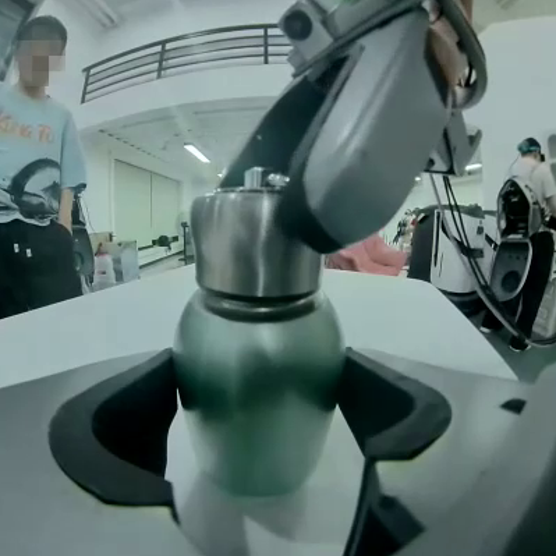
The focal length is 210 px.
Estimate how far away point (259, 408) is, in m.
0.066
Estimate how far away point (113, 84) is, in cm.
236.1
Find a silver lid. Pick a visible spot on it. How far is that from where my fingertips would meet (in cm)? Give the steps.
Where the fingertips would meet: at (269, 346), depth ≈ 11.0 cm
Silver lid: at (245, 257), depth ≈ 6.7 cm
Forward = object depth − fingertip depth = 6.7 − 11.0 = -4.3 cm
Right of the fingertips ≈ -1.1 cm
Down from the fingertips ≈ -5.1 cm
Straight-line distance = √(forward² + right² + down²) = √((-4.3)² + (-1.1)² + (-5.1)²) = 6.8 cm
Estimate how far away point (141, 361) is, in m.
0.076
